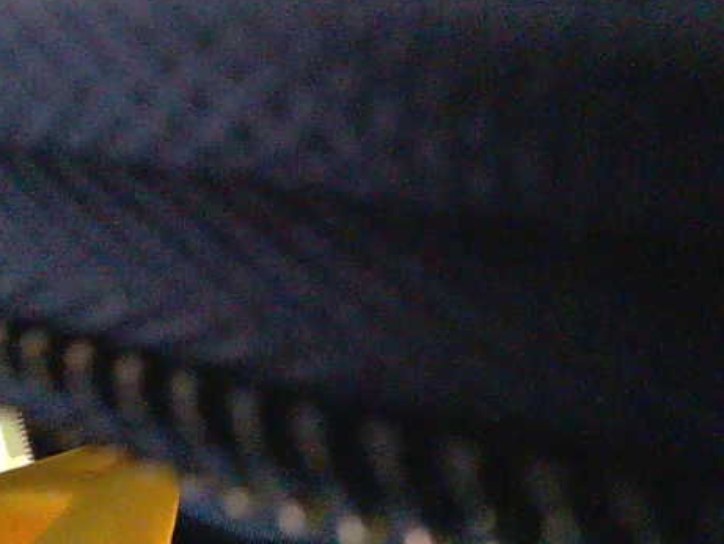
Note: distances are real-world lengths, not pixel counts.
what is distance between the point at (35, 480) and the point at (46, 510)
5 mm
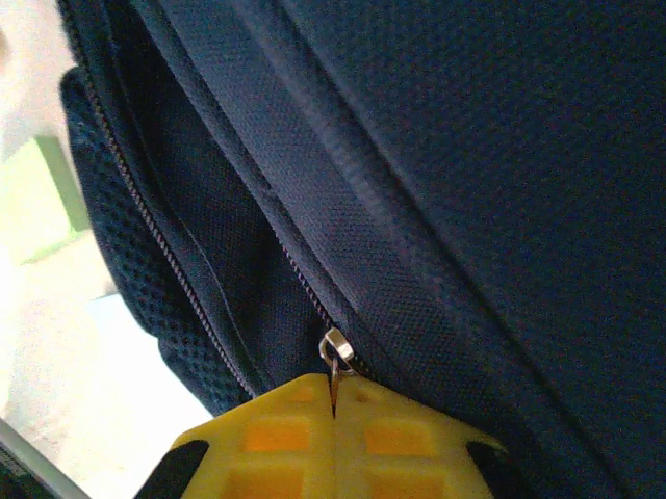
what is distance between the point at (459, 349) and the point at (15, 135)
266 mm
